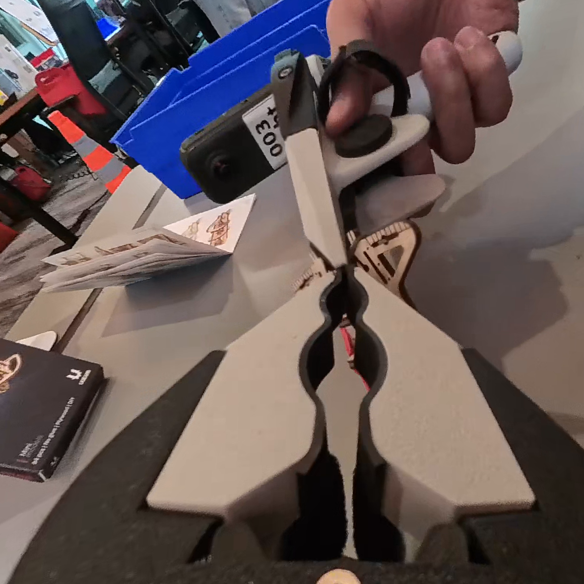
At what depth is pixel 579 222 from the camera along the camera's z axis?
213mm

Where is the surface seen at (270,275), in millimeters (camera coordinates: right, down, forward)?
(-13, -12, 352)

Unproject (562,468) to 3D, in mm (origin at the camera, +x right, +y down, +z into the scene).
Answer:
(47, 31, 62)

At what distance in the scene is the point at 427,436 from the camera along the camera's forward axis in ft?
0.233

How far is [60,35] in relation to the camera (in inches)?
90.77

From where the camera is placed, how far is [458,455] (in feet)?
0.218

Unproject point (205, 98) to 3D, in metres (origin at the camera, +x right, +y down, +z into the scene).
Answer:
(-0.083, -0.200, 0.457)

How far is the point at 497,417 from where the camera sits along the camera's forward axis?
2.86 inches

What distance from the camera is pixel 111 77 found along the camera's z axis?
2675mm

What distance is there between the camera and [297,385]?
8.6 centimetres

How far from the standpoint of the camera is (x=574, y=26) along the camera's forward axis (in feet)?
1.127

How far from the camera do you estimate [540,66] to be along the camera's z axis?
1.090ft
